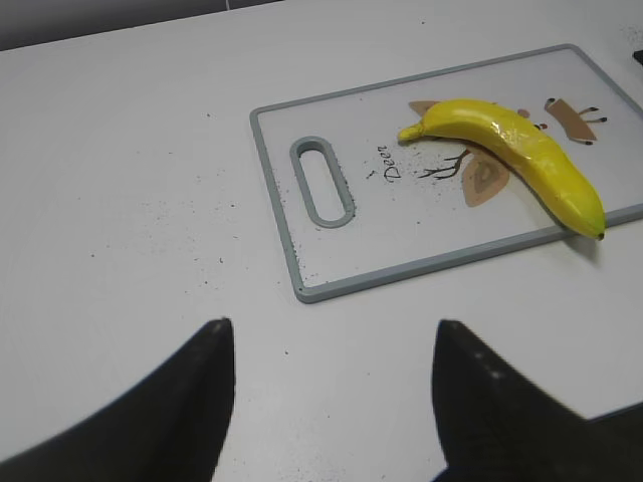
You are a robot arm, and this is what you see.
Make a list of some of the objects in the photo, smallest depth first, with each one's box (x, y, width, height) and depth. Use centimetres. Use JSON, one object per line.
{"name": "white cutting board", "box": [251, 45, 392, 257], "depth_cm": 40.1}
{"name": "yellow banana", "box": [398, 99, 208, 140], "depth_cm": 40.2}

